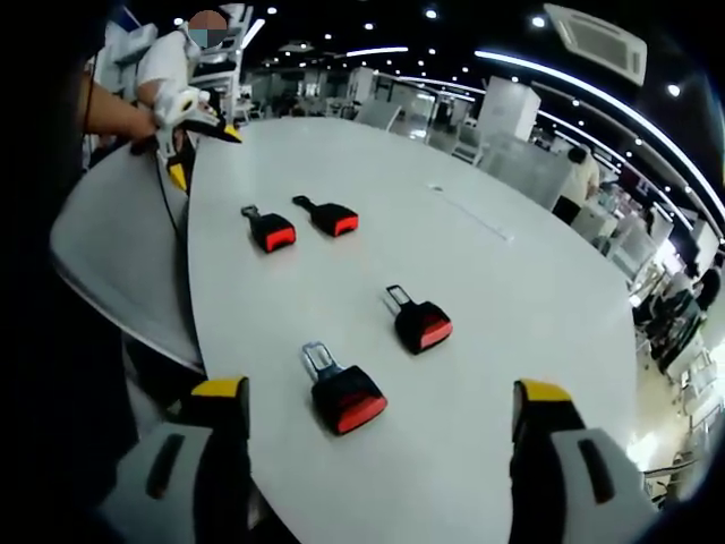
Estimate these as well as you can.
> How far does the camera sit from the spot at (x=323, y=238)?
I'd say 35.1 cm.
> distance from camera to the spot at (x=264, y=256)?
Roughly 30.0 cm.
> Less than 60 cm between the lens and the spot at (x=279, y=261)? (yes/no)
Yes
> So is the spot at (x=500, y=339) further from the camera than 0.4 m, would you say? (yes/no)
No
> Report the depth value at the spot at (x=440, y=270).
I'd say 34.2 cm.
